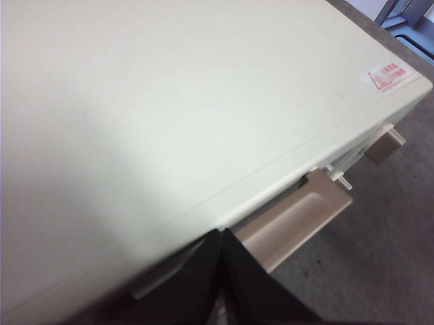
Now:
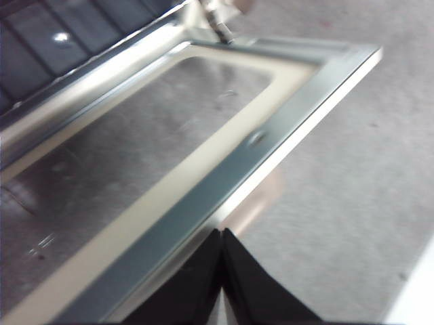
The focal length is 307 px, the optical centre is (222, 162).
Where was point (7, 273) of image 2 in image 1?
out of view
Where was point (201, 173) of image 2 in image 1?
out of view
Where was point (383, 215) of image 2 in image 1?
out of view
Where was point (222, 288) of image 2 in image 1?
on the gripper
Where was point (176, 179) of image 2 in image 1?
out of view
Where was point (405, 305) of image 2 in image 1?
out of view
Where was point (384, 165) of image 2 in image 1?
out of view
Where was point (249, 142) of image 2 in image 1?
out of view
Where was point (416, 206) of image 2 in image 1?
out of view
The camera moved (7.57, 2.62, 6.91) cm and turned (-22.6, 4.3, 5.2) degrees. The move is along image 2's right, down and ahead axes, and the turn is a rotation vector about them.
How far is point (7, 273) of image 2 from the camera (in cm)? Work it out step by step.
Same point in image 1: out of view, so can't triangulate
Estimated depth: about 22.2 cm
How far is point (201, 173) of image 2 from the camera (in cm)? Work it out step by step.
Same point in image 1: out of view, so can't triangulate
Estimated depth: about 14.1 cm
